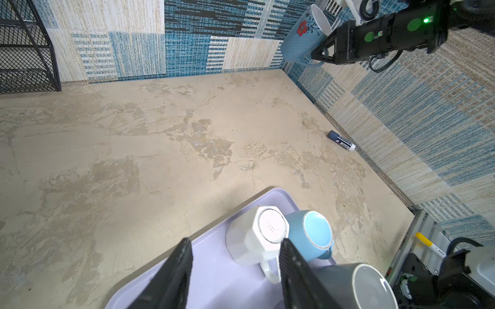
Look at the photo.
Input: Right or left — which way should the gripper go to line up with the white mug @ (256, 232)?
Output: right
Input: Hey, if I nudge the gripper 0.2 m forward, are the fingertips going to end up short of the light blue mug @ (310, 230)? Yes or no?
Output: No
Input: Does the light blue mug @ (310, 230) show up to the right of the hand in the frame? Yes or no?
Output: Yes
